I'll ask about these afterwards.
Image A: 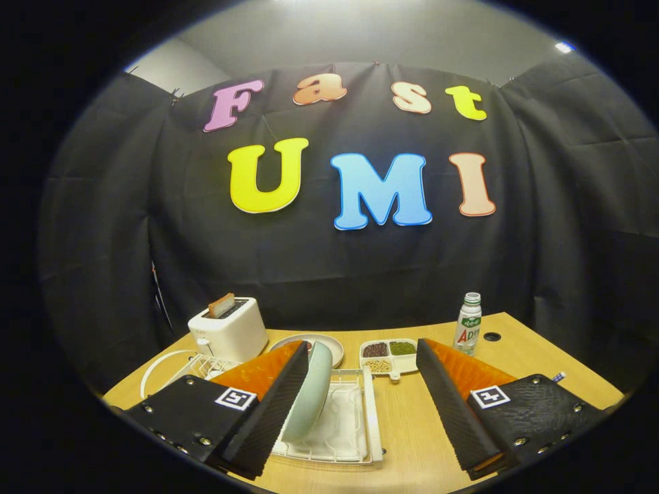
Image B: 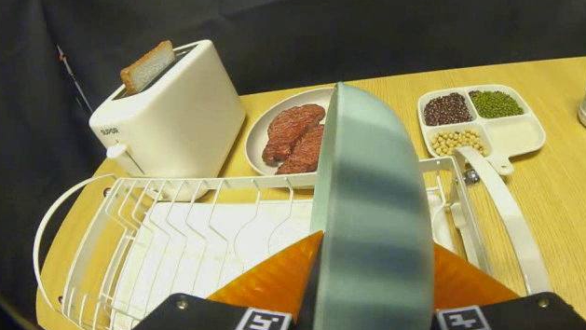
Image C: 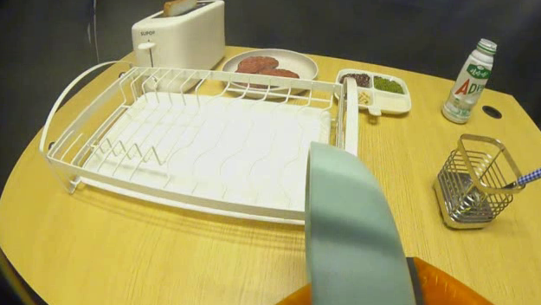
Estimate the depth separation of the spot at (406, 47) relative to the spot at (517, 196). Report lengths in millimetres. Roughly 397 mm
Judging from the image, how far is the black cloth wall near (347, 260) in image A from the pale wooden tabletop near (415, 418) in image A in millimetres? Roughly 584 mm
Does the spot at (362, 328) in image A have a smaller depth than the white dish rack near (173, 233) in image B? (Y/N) N
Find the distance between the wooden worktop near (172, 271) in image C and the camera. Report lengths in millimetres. Roughly 265 mm
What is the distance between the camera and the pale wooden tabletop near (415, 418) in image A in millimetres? Roughly 260 mm
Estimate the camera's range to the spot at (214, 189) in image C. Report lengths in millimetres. Roughly 354 mm
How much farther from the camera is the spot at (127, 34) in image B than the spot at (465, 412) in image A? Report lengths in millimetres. 535 mm
